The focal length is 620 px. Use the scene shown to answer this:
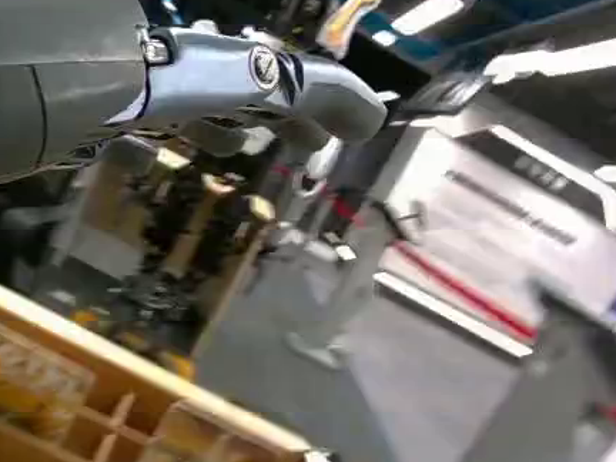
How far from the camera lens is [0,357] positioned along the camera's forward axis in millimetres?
235

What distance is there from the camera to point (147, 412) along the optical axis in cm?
29.3

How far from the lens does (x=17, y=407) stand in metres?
0.24

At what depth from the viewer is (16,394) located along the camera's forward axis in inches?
9.40

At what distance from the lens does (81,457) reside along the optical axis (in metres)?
0.26
